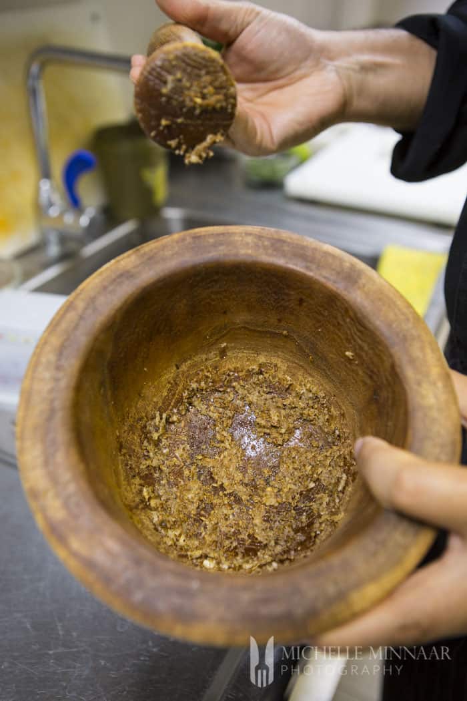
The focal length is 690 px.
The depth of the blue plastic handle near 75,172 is 28 in.
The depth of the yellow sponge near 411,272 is 29 in.
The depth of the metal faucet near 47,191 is 29 in.
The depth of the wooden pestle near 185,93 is 16 in.
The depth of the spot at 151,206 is 34 in.
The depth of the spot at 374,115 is 23 in.
